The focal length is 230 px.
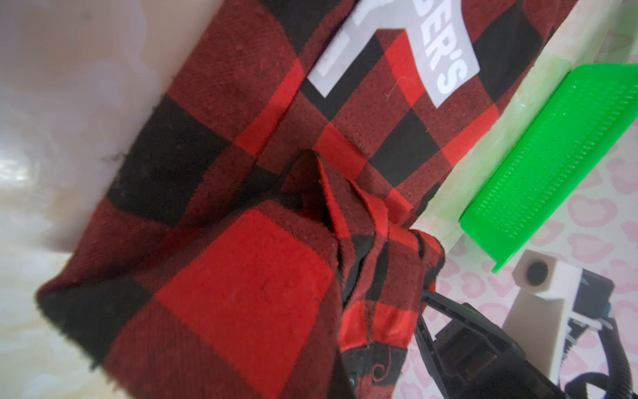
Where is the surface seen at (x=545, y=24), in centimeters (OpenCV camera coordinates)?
(13.3, -9.6, 14.0)

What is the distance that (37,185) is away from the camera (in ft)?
0.228

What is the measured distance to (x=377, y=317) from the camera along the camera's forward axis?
125 mm

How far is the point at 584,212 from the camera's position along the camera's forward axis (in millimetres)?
523

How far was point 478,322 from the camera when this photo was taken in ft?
0.597

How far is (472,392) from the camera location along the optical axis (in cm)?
17.3

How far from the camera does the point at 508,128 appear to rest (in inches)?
13.67

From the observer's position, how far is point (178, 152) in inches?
3.34

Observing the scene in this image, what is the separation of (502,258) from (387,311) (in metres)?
0.381

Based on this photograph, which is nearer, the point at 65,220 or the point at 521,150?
the point at 65,220

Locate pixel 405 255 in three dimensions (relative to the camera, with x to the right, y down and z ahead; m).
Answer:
(0.050, 0.030, 0.136)

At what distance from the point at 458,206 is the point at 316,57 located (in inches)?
15.87

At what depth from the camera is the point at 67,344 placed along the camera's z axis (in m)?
0.101

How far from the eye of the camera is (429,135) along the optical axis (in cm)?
15.5

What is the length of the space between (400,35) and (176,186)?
0.116 m

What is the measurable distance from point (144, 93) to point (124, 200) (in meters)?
0.036

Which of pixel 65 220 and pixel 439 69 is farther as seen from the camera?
pixel 439 69

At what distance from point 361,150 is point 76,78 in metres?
0.116

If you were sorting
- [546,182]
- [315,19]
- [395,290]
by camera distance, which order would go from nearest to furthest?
[315,19]
[395,290]
[546,182]

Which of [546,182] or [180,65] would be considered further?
[546,182]

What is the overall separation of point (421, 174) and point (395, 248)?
6.8 cm

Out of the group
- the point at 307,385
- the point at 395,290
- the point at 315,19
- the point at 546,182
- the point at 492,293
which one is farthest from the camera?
the point at 492,293

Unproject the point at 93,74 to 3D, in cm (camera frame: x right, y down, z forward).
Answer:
(-6.4, -3.3, 6.5)
